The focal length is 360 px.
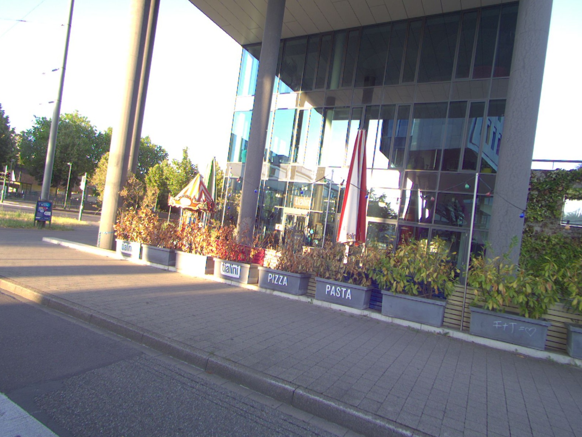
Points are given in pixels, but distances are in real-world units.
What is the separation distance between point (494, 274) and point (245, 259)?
490cm

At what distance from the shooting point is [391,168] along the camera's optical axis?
15167 mm

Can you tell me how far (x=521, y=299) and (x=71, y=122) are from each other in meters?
76.7

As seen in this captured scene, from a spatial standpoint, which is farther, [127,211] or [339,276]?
[127,211]

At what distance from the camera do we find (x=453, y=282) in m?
5.93

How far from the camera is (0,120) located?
4875 cm

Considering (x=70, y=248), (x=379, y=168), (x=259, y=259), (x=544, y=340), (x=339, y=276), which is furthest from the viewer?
(x=379, y=168)

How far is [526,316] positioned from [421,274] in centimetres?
158

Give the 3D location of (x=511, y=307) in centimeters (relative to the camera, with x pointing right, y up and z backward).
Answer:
(351, -137, -578)

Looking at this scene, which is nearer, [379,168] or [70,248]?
[70,248]

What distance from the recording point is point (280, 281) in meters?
7.23

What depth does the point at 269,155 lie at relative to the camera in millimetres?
18201

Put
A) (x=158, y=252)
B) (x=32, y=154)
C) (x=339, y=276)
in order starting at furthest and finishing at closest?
(x=32, y=154)
(x=158, y=252)
(x=339, y=276)

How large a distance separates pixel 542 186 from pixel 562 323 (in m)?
13.8

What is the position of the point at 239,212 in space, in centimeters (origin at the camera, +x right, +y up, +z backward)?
(-187, 20, -1296)

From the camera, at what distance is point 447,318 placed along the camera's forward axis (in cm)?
623

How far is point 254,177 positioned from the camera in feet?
39.1

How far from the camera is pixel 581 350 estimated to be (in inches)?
195

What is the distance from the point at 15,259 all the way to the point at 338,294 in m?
7.09

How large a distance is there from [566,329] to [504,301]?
1108 mm

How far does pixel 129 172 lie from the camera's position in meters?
12.2

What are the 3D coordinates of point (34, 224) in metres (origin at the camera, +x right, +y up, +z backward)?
(-11.82, -0.27, -16.24)

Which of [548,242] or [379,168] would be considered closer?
[379,168]
